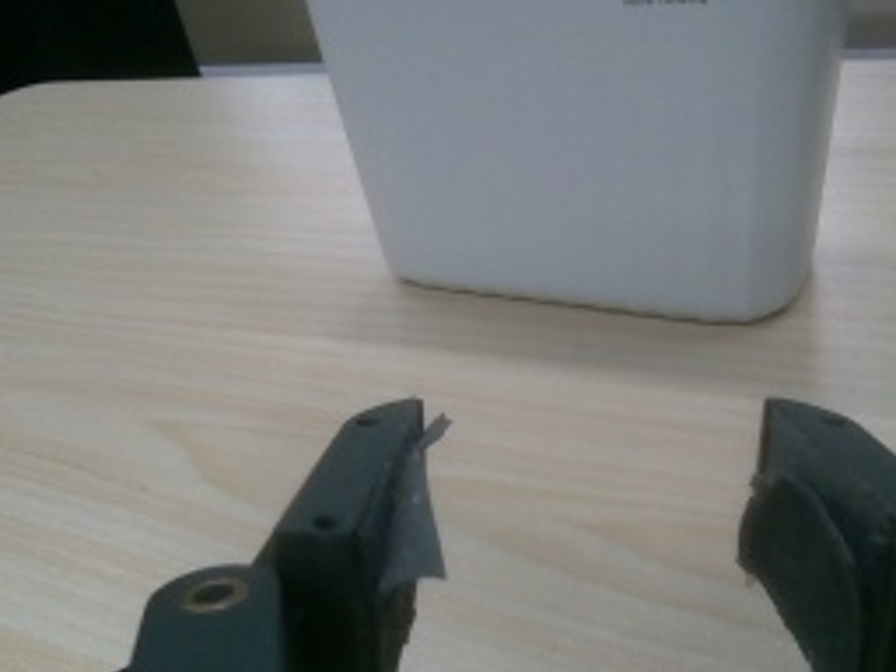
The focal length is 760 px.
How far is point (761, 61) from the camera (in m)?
0.176
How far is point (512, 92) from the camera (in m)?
0.204
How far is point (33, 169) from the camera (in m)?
0.420
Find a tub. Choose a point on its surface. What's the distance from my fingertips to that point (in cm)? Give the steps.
Where the fingertips would meet: at (584, 450), depth ≈ 11.2 cm
Tub: at (579, 145), depth ≈ 20.7 cm
Ahead = object depth - fingertip depth = 20.7 - 11.2 = 9.5 cm
Right of the fingertips ≈ 0.6 cm
Down from the fingertips ≈ -7.8 cm
Straight-line distance = sqrt(ahead^2 + right^2 + down^2) = sqrt(9.5^2 + 0.6^2 + (-7.8)^2) = 12.3 cm
